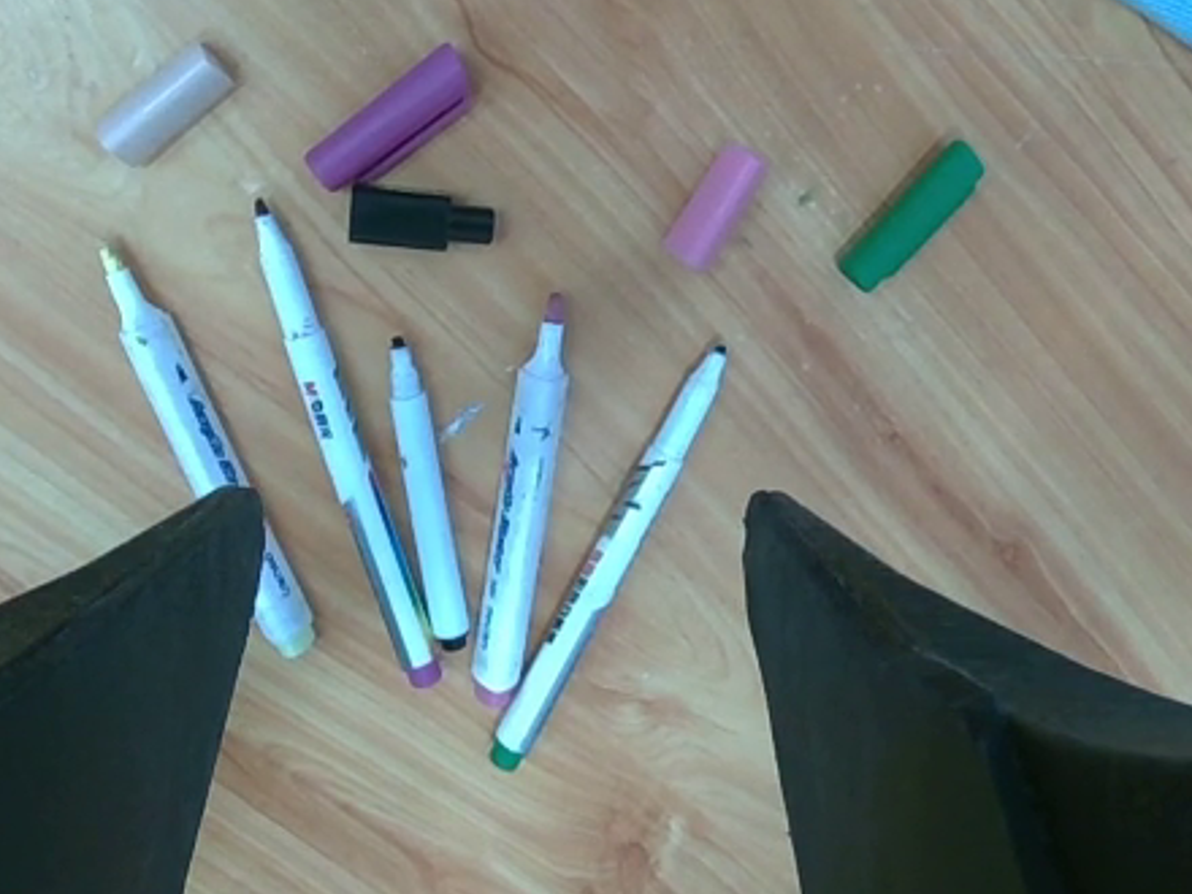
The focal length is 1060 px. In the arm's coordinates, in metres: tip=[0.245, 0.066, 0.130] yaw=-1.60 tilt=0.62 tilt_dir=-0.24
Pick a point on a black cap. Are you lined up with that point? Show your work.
Black cap: pixel (418, 220)
Going straight down, the gripper lands at: (446, 338)
Gap right in the image ~ -0.007 m
Gap up in the image ~ 0.030 m
Image right, in the arm's axes = (cos(yaw), sin(yaw)) = (cos(-1.60), sin(-1.60)) = (-0.029, -1.000)
Image up, in the arm's axes = (-sin(yaw), cos(yaw)) = (1.000, -0.029)
Move = gap right * image right + gap up * image up = -0.007 * (-0.029, -1.000) + 0.030 * (1.000, -0.029) = (0.030, 0.006) m
Target = tip + move = (0.245, 0.066) + (0.030, 0.006) = (0.275, 0.072) m
Length of the move = sqrt(0.030**2 + 0.006**2) = 0.031 m
Lined up (within 0.02 m)? 0.031 >= 0.02, so no
